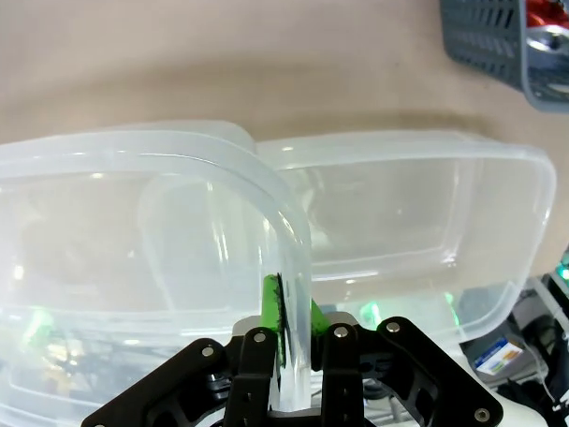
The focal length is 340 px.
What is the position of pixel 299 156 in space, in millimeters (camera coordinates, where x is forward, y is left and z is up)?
(287, -12, 48)

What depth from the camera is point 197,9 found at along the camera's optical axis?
234mm

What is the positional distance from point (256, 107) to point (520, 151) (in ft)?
0.70

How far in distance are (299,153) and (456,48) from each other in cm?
16.6

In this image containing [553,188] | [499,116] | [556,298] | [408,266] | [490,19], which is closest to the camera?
[490,19]

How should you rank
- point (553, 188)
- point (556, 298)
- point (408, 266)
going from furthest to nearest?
point (556, 298) > point (408, 266) > point (553, 188)

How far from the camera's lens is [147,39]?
24.2 centimetres

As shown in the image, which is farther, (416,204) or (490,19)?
(416,204)

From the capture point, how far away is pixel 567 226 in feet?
1.19

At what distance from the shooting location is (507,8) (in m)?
0.15

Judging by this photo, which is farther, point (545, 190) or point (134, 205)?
point (134, 205)

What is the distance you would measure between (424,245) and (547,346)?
2.48m

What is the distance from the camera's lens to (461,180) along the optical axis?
1.055 feet

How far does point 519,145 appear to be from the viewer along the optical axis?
0.994 ft

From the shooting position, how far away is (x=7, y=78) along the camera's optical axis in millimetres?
238

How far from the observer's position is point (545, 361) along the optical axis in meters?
1.81

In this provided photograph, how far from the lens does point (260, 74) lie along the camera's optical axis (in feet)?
0.87

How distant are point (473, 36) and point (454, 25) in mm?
31

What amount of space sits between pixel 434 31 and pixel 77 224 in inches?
15.22

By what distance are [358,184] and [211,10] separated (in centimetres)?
20.5

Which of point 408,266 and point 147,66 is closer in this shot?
point 147,66

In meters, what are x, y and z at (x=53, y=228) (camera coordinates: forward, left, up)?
(0.302, 0.244, -0.015)

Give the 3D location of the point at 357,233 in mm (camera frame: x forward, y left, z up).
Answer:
(348, -75, -21)
